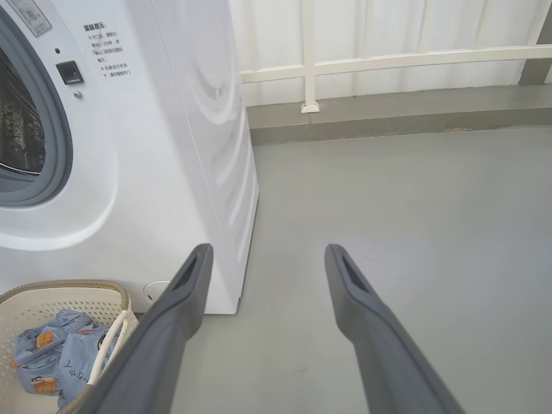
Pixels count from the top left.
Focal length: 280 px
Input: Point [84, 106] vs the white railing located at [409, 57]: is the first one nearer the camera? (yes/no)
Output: Yes
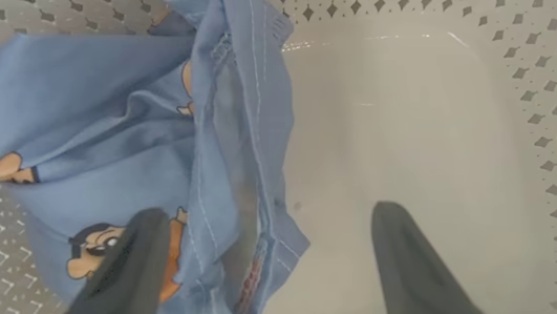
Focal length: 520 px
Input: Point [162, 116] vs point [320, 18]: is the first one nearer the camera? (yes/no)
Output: Yes
